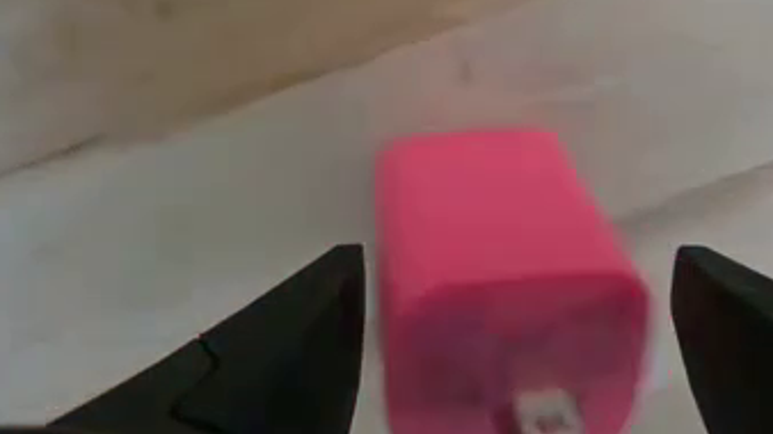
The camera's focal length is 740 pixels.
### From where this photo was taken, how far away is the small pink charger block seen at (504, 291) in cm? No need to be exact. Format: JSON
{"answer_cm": 9}

